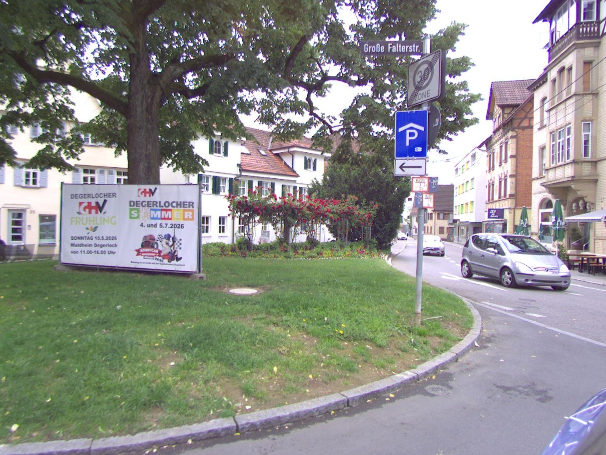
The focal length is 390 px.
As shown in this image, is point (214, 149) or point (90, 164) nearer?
point (90, 164)

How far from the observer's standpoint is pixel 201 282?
7130 mm

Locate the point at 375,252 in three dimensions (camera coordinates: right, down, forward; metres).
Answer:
(3.46, 1.17, 19.33)

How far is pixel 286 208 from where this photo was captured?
18.1m

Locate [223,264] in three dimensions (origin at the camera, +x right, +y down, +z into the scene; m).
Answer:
(-2.09, 0.93, 10.01)

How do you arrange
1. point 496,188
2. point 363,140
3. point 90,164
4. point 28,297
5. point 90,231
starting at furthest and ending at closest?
point 496,188, point 90,164, point 363,140, point 90,231, point 28,297

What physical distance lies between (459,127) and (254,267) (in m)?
6.56

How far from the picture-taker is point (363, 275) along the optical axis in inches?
384

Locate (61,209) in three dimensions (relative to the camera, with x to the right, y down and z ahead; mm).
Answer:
(-5465, -396, 8393)

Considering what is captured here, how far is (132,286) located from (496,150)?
43337mm

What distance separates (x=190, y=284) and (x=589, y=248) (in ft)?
79.5

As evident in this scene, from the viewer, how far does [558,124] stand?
23.3 m

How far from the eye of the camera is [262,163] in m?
29.9

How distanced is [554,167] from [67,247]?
25.1m

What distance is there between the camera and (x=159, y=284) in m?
6.64

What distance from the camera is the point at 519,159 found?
116 ft

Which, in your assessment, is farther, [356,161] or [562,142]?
[562,142]

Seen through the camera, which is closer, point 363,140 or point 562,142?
point 363,140

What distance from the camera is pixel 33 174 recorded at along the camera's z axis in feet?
72.5

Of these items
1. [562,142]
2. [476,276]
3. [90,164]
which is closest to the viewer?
[476,276]

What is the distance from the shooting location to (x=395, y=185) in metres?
24.6

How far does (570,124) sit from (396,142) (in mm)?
21456

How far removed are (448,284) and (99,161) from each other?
19672mm
